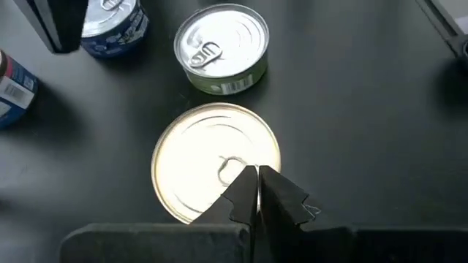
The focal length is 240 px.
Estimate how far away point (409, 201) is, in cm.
17.1
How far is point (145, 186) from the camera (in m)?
0.20
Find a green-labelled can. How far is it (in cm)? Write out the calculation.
Position in the image: (221, 47)
Edges: (174, 49), (267, 49)
Span in the image = 267 - 174 = 93 px
Actual span ≈ 8.3 cm
Distance = focal length * actual span / span in the image = 240 * 8.3 / 93 = 21.4 cm
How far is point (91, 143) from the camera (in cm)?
22.1
